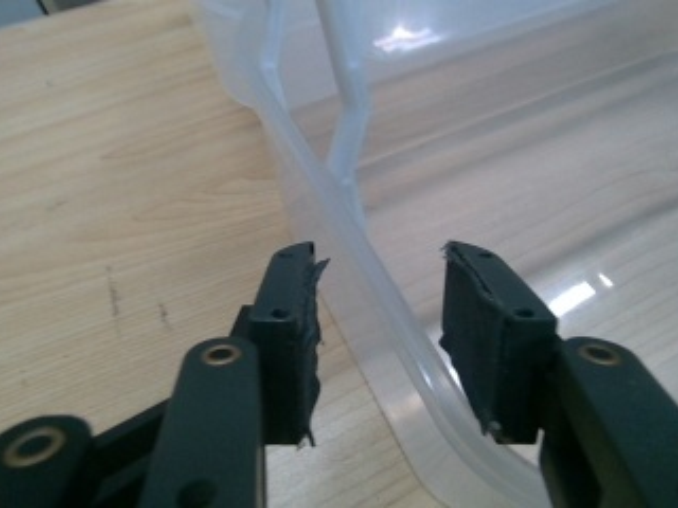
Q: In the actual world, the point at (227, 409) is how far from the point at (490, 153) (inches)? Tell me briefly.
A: As the crow flies, the point at (227, 409) to the point at (490, 153) is 9.5 inches.
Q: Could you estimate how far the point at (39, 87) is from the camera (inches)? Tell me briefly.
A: The distance from the camera to the point at (39, 87) is 12.2 inches.
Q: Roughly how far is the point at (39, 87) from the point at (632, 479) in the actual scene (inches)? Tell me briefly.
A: The point at (39, 87) and the point at (632, 479) sit about 14.9 inches from each other.
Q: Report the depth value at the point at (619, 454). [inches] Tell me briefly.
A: The camera is separated from the point at (619, 454) by 2.0 inches.
